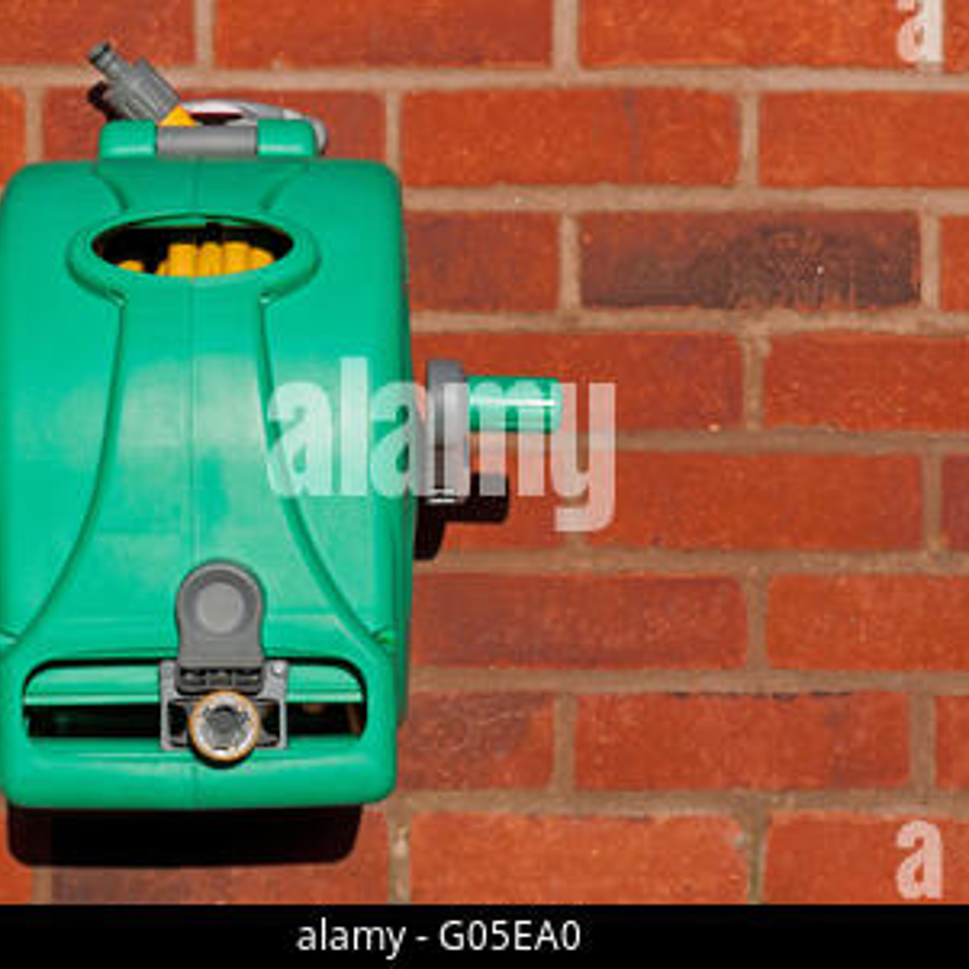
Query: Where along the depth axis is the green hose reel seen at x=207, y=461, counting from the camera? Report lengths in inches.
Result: 50.0 inches
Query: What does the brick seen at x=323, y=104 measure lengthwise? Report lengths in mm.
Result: 227 millimetres
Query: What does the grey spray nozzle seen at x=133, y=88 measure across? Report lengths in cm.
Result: 3.5 centimetres
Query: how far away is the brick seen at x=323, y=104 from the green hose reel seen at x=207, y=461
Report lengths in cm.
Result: 38.3 centimetres
